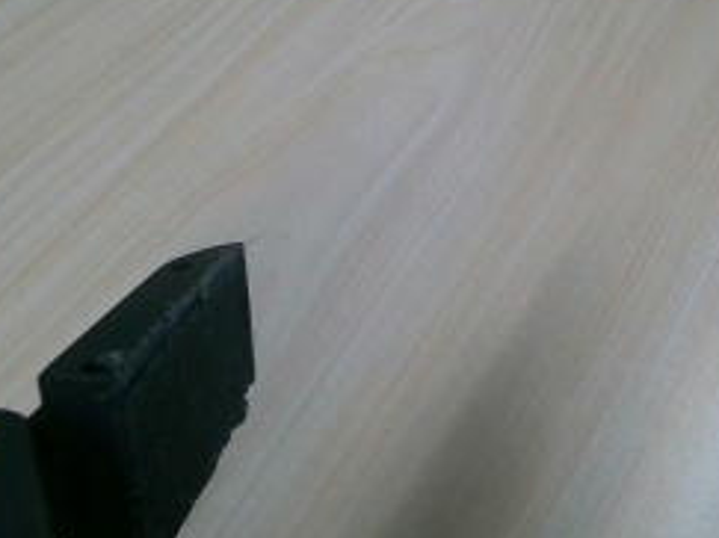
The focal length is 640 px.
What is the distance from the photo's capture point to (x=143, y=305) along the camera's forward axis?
0.081 metres

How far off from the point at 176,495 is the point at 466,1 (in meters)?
0.178

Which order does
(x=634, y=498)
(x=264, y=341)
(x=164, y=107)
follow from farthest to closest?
(x=164, y=107), (x=264, y=341), (x=634, y=498)

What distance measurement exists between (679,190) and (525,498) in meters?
0.095

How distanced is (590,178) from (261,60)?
10.5 cm

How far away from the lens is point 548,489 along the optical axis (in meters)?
0.145

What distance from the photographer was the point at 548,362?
15.6 centimetres

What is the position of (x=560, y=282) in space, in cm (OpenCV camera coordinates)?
(5.3, 0.4, 16.4)

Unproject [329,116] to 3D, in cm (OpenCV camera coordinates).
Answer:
(-0.8, -4.5, 18.9)

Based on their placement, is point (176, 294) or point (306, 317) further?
point (306, 317)

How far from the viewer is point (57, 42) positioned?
0.680 feet

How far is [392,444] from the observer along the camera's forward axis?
0.152m

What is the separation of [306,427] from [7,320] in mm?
80

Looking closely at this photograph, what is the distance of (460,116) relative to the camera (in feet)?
0.610

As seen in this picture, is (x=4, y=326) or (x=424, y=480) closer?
(x=424, y=480)

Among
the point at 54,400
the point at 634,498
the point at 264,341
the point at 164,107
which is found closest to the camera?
the point at 54,400

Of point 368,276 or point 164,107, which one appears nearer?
point 368,276

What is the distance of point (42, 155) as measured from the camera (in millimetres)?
191

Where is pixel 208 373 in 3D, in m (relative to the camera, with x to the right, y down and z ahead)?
(-0.019, 0.013, 0.086)

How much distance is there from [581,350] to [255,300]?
3.28 inches

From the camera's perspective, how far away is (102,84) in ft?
0.654

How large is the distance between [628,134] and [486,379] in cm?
8.6

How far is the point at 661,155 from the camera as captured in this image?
17.6cm
